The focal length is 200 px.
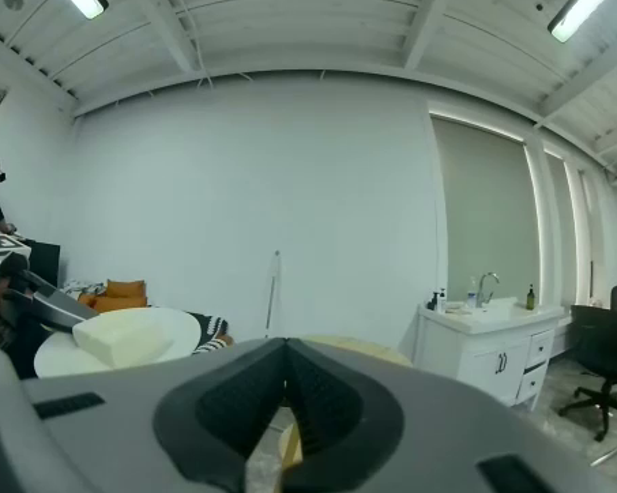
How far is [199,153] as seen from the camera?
137.5 cm

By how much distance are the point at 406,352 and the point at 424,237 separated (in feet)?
2.572

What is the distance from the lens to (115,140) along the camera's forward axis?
1.399 meters

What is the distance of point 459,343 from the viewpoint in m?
0.855

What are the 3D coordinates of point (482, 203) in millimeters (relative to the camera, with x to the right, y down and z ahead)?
(1513, -358, 1483)

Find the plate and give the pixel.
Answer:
[75, 356]

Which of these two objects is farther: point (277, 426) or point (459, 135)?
point (459, 135)

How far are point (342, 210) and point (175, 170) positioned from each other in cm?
131.2

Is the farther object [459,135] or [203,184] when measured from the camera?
[459,135]

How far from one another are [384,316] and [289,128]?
147.5cm

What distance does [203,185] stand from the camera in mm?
1350

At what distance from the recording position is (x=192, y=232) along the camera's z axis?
132.2 centimetres

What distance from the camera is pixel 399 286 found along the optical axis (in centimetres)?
129.3

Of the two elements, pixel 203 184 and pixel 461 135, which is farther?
pixel 461 135

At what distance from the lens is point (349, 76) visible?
4.707 ft

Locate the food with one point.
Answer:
[136,332]

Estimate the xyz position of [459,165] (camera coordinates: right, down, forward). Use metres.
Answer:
(1.323, -0.690, 1.514)

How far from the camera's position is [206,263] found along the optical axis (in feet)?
4.277

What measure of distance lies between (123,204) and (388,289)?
2.180m
